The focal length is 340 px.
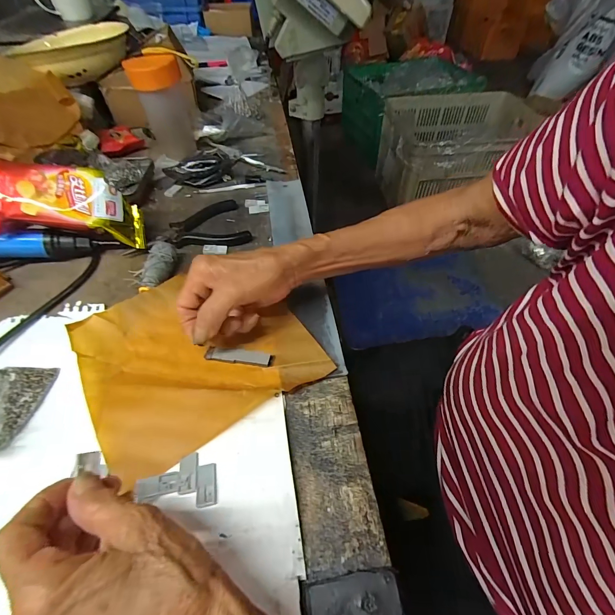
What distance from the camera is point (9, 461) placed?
0.266 meters

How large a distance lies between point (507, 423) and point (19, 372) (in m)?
0.405

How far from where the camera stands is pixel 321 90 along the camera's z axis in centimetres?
63.8

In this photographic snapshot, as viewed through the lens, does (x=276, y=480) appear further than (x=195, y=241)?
No

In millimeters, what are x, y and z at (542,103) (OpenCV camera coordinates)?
(1332, -1157, 1926)

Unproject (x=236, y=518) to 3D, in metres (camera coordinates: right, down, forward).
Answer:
(-0.049, 0.146, 0.234)

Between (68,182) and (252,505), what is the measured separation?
38.7 centimetres

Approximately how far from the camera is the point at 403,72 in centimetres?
207.2

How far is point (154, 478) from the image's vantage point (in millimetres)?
247

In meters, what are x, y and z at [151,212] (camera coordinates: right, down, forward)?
(-0.228, -0.138, 0.494)

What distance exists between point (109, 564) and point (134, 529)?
0.049 ft

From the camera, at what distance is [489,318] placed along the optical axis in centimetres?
107.6

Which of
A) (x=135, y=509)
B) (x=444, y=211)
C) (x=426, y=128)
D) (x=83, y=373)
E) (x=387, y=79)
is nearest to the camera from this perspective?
(x=135, y=509)

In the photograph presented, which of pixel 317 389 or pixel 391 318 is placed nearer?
pixel 317 389

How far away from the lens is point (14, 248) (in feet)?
1.315

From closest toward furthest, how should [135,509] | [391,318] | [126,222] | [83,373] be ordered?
[135,509] < [83,373] < [126,222] < [391,318]

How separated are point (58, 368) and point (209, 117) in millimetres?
549

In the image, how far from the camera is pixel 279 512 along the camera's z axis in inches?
9.34

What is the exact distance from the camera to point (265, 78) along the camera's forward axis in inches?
34.26

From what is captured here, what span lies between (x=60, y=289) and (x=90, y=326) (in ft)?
0.332

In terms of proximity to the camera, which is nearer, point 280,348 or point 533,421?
point 533,421

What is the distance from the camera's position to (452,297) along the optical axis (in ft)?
3.673

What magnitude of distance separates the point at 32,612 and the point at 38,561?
0.018 m
